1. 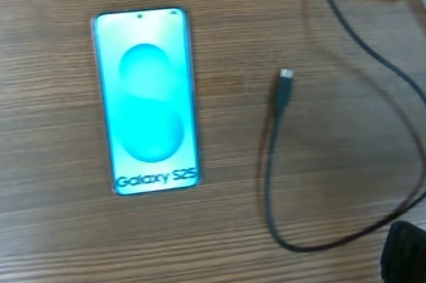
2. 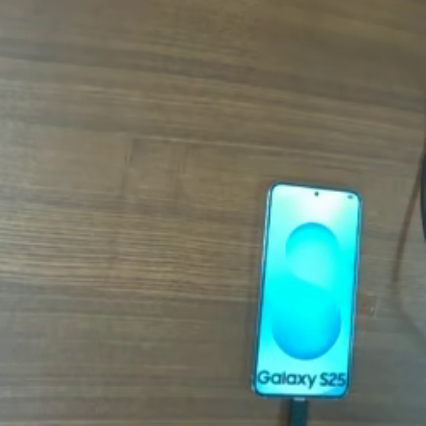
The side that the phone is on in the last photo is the right.
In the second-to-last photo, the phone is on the left.
